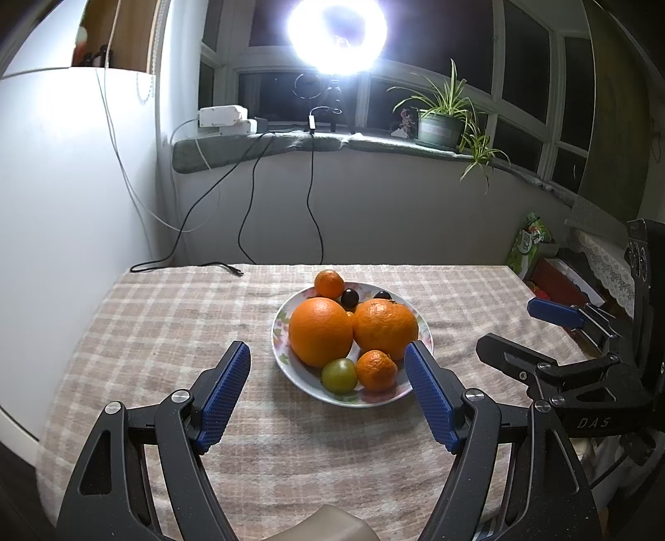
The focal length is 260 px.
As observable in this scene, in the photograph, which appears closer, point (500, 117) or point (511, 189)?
point (511, 189)

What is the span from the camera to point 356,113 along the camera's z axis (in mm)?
1155

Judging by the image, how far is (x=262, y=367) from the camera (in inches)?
10.28

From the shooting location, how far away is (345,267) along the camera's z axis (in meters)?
0.43

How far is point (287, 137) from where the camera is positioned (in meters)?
0.53

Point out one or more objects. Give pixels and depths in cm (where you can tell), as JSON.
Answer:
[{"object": "green tomato", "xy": [339, 375], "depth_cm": 21.4}, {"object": "potted plant", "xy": [440, 125], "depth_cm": 58.8}, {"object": "flowered white plate", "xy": [286, 366], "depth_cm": 23.1}, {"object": "white cabinet", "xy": [62, 166]}, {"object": "cloth-covered table", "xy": [166, 316], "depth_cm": 29.9}, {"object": "ring light", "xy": [336, 33]}]

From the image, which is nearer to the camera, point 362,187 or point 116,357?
point 116,357

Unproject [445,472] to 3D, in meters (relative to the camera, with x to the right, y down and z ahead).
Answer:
(0.107, 0.178, 0.164)

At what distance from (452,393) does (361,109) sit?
1407 millimetres

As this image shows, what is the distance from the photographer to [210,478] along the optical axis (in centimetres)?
15.0

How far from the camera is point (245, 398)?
22.6cm

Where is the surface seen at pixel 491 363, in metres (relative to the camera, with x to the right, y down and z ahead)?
(0.097, 0.052, 0.124)

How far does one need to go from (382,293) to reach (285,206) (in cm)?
41.1

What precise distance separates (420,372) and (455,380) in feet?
0.05

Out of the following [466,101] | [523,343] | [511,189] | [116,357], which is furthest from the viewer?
[511,189]

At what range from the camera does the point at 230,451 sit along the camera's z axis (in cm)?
17.6

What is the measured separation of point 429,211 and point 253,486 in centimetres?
74.1

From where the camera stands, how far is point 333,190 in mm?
623
